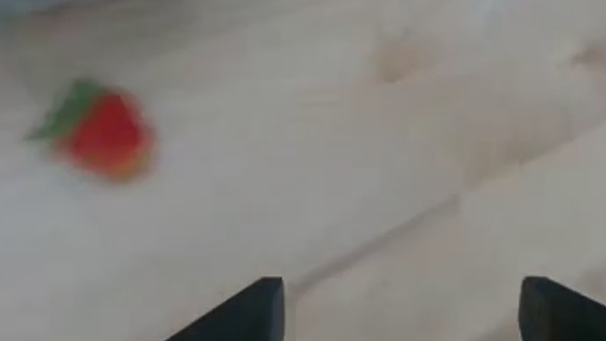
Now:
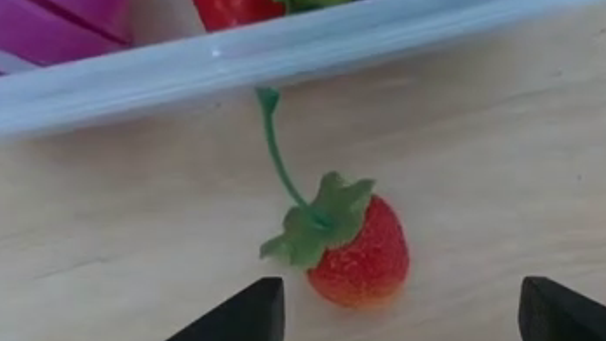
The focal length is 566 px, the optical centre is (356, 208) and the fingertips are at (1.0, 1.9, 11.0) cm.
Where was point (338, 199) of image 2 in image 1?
[83, 92]
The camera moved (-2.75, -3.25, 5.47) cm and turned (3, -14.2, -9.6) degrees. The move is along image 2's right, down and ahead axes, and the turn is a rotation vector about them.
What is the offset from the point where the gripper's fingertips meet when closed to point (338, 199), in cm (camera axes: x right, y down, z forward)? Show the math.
Match in image 1: (83, 92)
Lens distortion: small
With the camera's turn undone = (83, 92) rotated by (-3, 14.2, 9.6) degrees = (260, 101)
Disparity in y = 101 − 199 = -98 px
Pixels from centre = 101 − 208 = -107 px
Depth = (focal length × move down − pixels from centre × move ahead) / disparity = (566 × (-3.25) − (-107) × 5.47) / (-98) = (-1839.5 − (-585.29)) / (-98) = -1254.21 / (-98) = 12.8 cm
Right of the camera = (x − centre x) × depth / focal length = (338 − 356) × 12.8 / 566 = -0.4 cm
Down from the camera = (y − centre y) × depth / focal length = (199 − 208) × 12.8 / 566 = -0.2 cm
From the fingertips = (right, down, depth) − fingertips = (-0.4, -0.2, 12.8) − (1.0, 1.9, 11.0) = (-1.4, -2.1, 1.8) cm
If I closed now, would that point be between the fingertips? no
